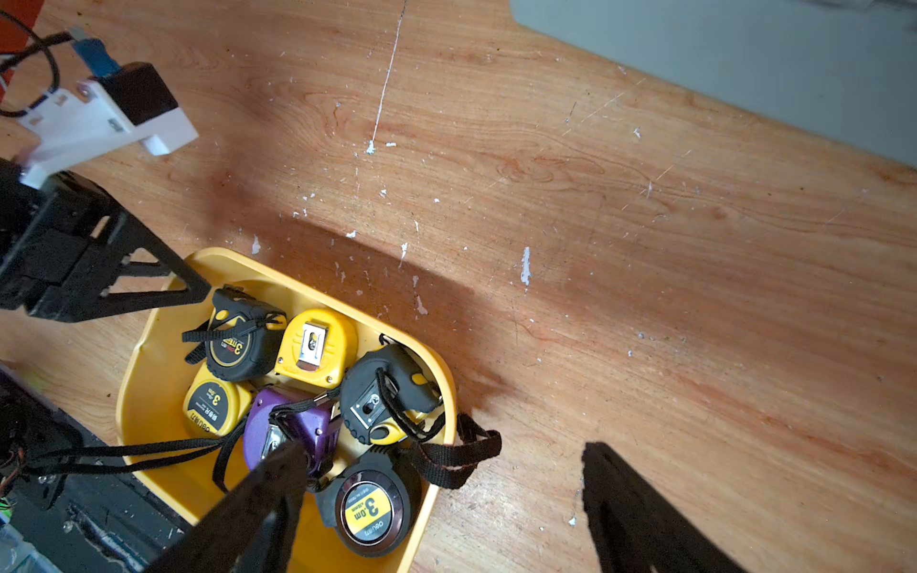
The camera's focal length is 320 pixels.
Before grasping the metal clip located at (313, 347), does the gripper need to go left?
yes
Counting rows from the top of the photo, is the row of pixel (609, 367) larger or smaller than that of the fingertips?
smaller
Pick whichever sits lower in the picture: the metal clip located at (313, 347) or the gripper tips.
the gripper tips
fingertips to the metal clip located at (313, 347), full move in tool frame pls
left 10.4cm / down 6.3cm / forward 13.2cm
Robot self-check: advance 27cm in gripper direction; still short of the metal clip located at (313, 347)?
no
